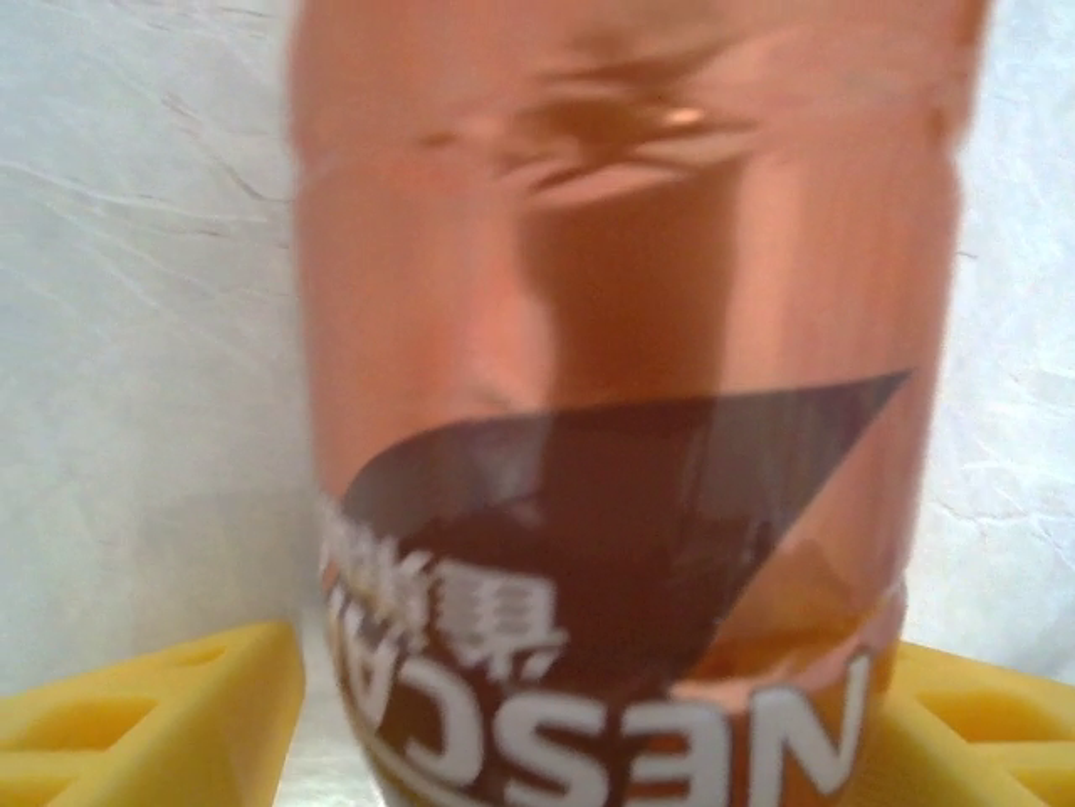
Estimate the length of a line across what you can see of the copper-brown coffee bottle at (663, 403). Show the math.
True span ≈ 9.9 cm
Edge pixels: (311, 403), (931, 403)
Span in the image = 931 - 311 = 620 px
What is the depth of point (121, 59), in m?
0.083
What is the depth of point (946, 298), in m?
0.110
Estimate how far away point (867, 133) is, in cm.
10.1
